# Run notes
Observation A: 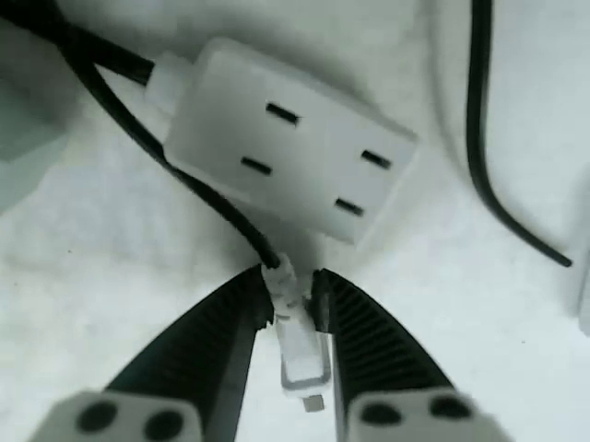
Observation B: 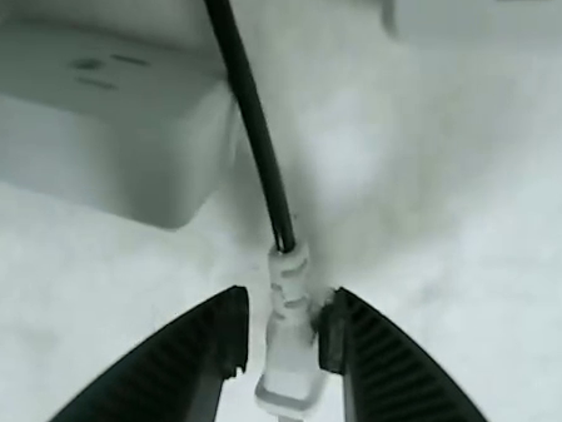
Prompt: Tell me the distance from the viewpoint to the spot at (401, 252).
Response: approximately 5.0 inches

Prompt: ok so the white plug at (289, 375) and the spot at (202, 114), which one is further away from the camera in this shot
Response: the white plug at (289, 375)

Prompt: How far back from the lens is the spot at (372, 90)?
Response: approximately 4.4 inches

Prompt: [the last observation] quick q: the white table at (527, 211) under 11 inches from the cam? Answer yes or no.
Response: yes

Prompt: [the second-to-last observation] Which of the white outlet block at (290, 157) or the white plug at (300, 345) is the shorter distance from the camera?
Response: the white outlet block

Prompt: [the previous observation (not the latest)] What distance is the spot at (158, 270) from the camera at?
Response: approximately 4.7 inches

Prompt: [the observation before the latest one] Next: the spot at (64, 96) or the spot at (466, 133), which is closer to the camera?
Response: the spot at (64, 96)

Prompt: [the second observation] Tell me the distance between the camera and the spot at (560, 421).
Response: approximately 5.7 inches

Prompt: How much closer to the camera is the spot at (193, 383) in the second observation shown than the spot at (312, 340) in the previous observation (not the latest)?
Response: 1.0 inches

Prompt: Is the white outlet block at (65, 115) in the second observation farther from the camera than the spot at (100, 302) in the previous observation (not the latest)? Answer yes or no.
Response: no

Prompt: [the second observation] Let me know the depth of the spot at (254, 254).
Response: approximately 5.3 inches

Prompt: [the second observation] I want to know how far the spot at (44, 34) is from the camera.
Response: approximately 4.4 inches

